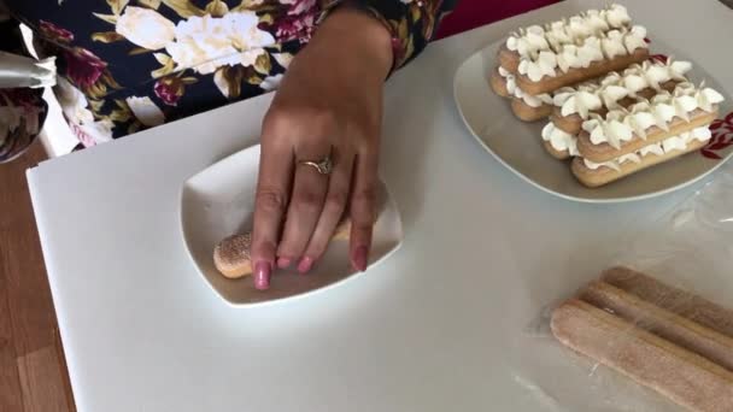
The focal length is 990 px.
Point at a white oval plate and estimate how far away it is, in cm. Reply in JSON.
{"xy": [232, 216], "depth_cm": 69.8}
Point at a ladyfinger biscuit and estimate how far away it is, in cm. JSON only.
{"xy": [648, 122], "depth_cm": 69.9}
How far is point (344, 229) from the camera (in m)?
0.676
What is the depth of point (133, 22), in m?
0.744
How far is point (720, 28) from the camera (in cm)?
83.4
